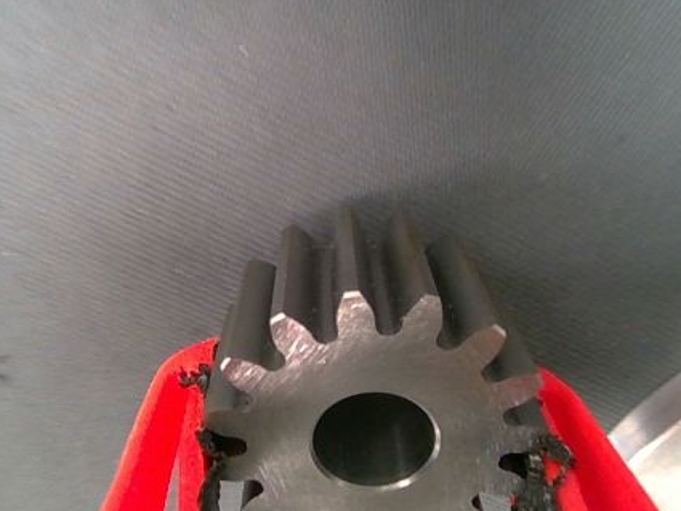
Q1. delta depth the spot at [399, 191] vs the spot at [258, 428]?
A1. About 2.2 centimeters.

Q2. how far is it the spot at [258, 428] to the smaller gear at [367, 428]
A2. Around 1.8 centimeters, point to point.

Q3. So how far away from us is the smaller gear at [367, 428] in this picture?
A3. Maybe 8.6 centimeters.

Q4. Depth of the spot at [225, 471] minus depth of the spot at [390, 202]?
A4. Just about -2.0 centimeters.

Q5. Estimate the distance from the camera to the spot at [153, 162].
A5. 9.1 centimeters or so.

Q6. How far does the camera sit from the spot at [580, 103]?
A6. Looks like 9.0 centimeters.

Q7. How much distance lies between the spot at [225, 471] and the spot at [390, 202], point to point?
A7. 4.5 centimeters

